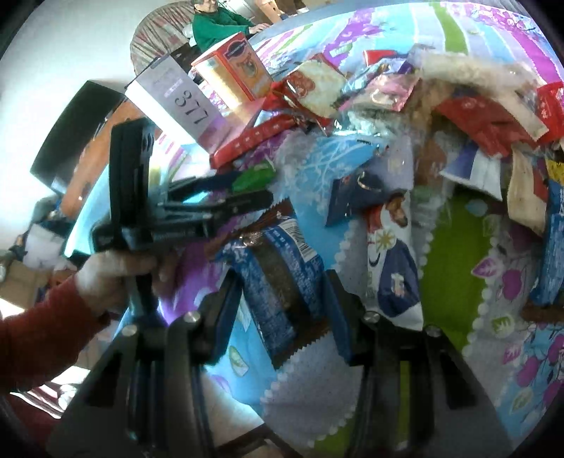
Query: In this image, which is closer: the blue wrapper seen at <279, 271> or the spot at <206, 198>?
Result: The blue wrapper seen at <279, 271>
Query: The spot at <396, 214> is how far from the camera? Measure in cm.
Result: 11.9 centimetres
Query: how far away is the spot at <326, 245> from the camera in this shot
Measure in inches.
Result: 6.2 inches
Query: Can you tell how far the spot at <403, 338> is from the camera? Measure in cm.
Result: 6.7 centimetres
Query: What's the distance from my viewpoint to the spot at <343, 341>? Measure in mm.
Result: 74 millimetres
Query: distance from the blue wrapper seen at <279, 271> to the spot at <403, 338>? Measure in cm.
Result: 6.9 centimetres
